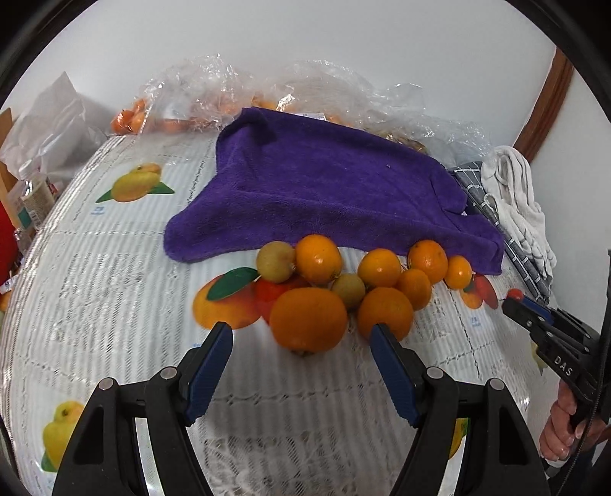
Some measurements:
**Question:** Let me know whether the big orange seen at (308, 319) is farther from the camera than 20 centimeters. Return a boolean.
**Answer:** false

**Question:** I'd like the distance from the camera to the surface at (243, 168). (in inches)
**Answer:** 6.9 inches

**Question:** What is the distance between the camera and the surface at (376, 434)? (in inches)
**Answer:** 4.4 inches

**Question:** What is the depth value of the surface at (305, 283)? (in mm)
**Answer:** 161 millimeters

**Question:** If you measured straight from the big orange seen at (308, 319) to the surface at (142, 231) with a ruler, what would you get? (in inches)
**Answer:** 5.8 inches

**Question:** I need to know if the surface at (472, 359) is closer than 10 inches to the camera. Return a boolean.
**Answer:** true

